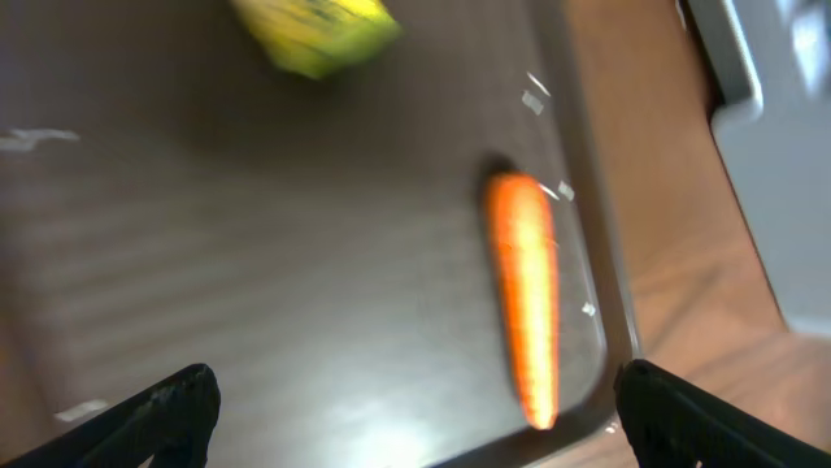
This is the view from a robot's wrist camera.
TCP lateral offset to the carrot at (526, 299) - Right by 6 cm
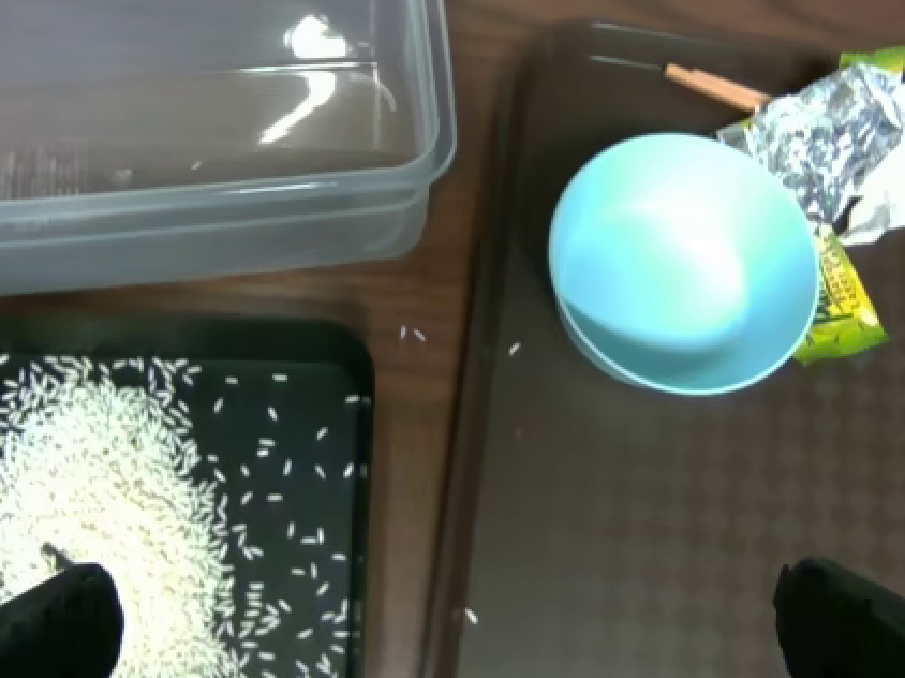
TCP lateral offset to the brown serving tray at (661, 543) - Right by 10 cm
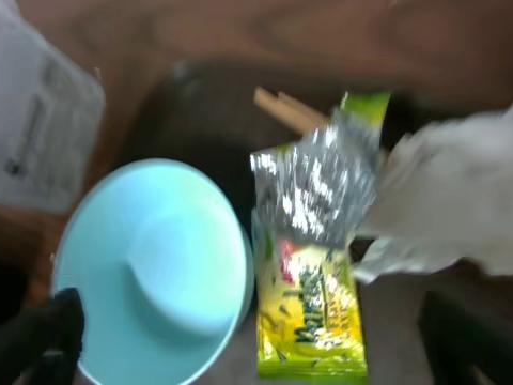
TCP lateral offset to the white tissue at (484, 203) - Right by 10 cm
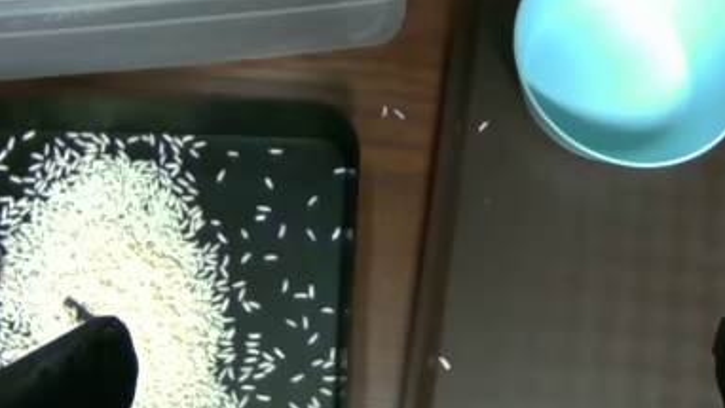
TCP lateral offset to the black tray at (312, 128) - Left by 6 cm
